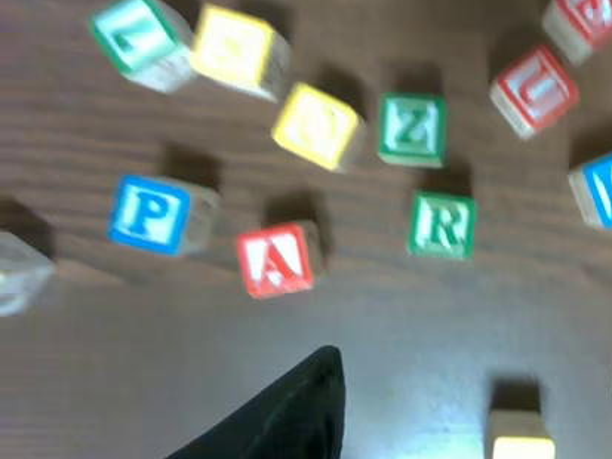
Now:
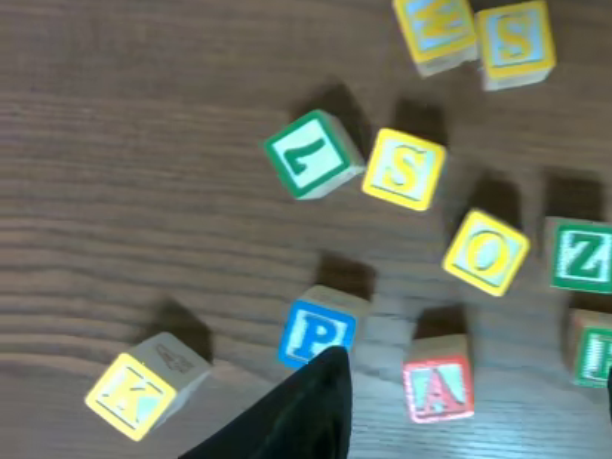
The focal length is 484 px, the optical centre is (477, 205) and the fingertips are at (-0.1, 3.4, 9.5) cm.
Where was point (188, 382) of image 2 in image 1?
[20, 271]
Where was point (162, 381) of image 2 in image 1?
out of view
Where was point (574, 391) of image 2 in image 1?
[424, 276]
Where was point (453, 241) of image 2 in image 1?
[283, 113]
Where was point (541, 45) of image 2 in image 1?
out of view
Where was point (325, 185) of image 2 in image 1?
[159, 68]
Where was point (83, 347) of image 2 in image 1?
out of view
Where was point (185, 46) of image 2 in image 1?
out of view
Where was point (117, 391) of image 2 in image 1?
out of view
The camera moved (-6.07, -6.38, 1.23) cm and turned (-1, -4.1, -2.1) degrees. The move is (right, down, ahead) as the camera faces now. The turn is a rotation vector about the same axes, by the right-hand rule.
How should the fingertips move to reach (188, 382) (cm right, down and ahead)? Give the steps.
Match in image 1: (20, 271)
Lens distortion: small
Corrected for the turn = (20, 271) rotated by (1, 4.1, 2.1) degrees = (80, 244)
Parallax in y = 244 − 382 = -138 px
Pixels from centre = 244 − 205 = 39 px
Depth = (focal length × move down − pixels from centre × move ahead) ÷ parallax = (484 × (-6.38) − 39 × 1.23) ÷ (-138) = (-3087.92 − 47.97) ÷ (-138) = -3135.89 ÷ (-138) = 22.7 cm
Right of the camera ≈ -13.7 cm
Down from the camera ≈ 8.5 cm
Offset = (right, down, depth) − fingertips = (-13.7, 8.5, 22.7) − (-0.1, 3.4, 9.5) = (-13.6, 5.1, 13.2) cm
Between the fingers? no
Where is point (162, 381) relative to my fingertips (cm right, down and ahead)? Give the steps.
Match in image 1: out of view, so can't triangulate
Estimated depth ≈ 21.2 cm
Right of the camera ≈ -14.0 cm
Down from the camera ≈ 7.8 cm
Offset = (right, down, depth) − fingertips = (-14.0, 7.8, 21.2) − (-0.1, 3.4, 9.5) = (-13.9, 4.4, 11.7) cm
Between the fingers? no
